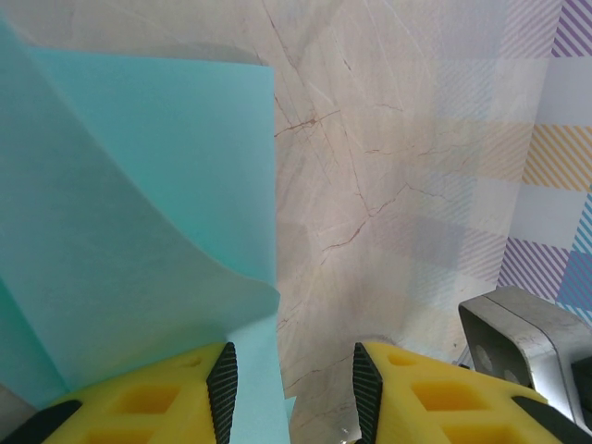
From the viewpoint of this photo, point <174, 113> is 7.0 cm away.
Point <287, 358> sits 12.4 cm from the camera.
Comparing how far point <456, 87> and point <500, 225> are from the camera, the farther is point <500, 225>.
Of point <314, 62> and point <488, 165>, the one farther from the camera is point <488, 165>.
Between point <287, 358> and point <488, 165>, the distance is 26.6 cm.
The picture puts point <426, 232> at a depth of 21.4 cm.
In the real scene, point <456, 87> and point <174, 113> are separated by 17.6 cm, point to point.
